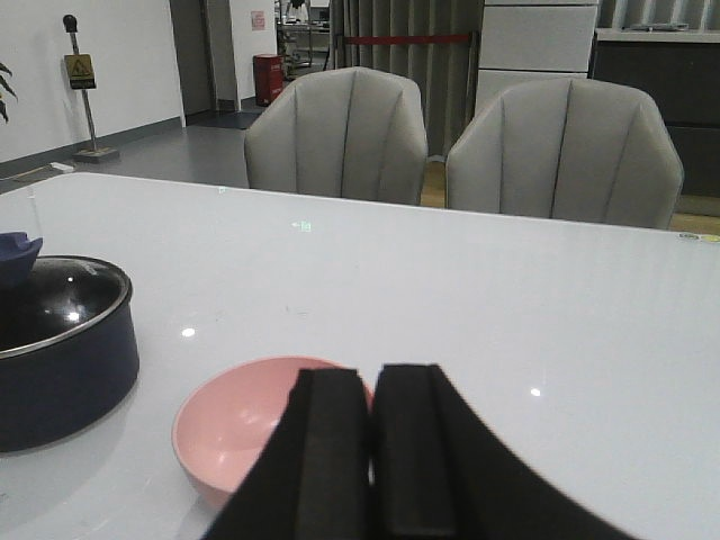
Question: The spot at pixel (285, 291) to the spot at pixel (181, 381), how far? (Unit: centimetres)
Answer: 19 cm

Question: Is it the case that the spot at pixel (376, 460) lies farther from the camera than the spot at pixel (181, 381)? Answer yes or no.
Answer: No

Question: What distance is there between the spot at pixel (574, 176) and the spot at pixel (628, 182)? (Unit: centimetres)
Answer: 12 cm

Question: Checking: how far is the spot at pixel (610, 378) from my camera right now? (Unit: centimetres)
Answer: 50 cm

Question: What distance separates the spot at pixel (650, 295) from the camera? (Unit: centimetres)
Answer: 64 cm

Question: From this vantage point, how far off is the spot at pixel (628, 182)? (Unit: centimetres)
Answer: 116 cm

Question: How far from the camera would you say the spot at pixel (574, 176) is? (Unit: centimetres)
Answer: 124 cm

